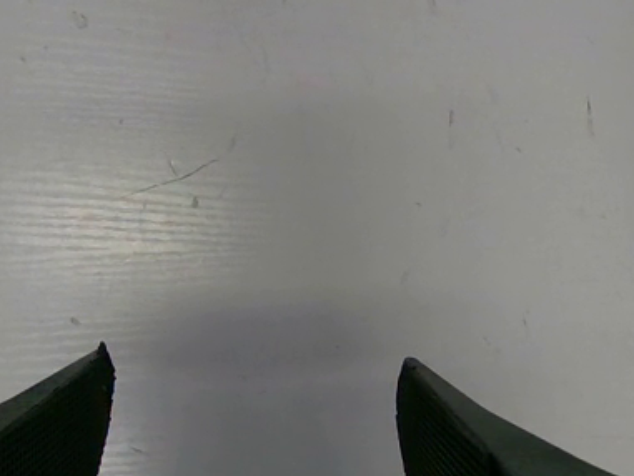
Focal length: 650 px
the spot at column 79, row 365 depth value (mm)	130
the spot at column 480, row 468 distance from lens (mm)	87
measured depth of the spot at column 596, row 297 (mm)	287
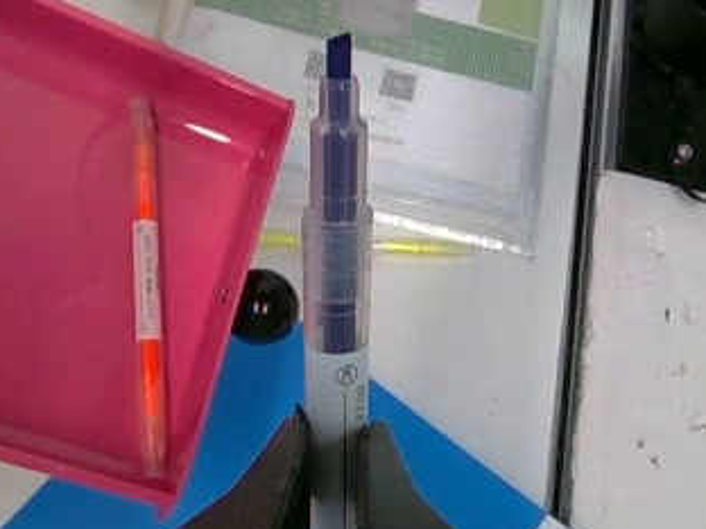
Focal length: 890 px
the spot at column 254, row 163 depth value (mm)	379
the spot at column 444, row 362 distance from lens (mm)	474
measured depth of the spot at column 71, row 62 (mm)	364
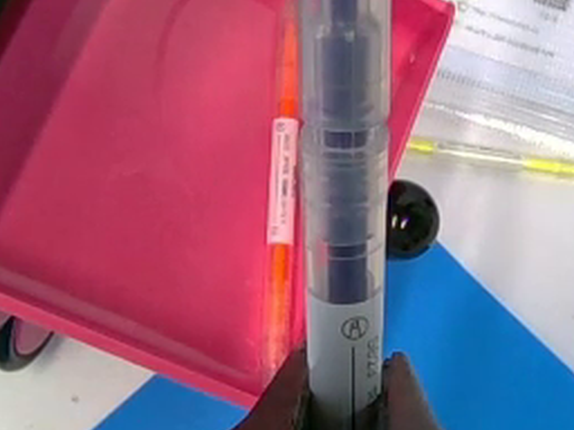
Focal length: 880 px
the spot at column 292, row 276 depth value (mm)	325
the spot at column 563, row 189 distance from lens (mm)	451
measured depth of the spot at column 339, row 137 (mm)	97
